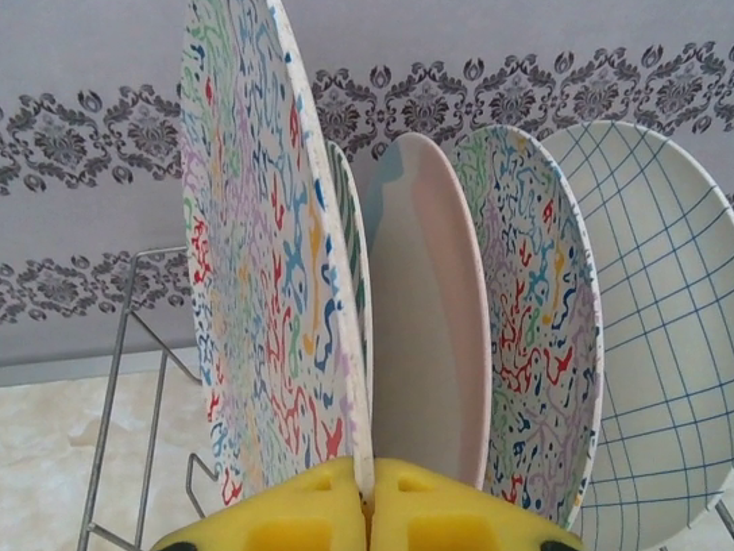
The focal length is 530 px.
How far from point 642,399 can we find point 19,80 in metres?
0.390

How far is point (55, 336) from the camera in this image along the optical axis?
471mm

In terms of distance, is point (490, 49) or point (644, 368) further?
point (490, 49)

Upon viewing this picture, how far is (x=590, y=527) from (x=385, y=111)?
28.1cm

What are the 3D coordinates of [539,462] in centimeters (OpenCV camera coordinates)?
(8.3, 9.0, 25.3)

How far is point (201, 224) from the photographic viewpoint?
10.87 inches

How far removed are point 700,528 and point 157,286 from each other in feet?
1.467

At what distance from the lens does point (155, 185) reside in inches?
14.59

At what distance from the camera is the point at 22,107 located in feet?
1.044

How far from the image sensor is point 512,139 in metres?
0.278

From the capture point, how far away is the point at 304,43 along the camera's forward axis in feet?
1.026

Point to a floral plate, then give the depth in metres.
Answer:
(258, 253), 0.169 metres

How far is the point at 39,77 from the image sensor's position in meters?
0.307

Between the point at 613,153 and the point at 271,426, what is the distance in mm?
238

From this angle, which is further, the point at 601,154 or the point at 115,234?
the point at 115,234

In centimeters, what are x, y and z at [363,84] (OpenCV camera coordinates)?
(-0.2, -12.0, 33.6)

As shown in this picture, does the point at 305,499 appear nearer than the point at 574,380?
Yes

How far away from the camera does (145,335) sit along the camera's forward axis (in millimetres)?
477
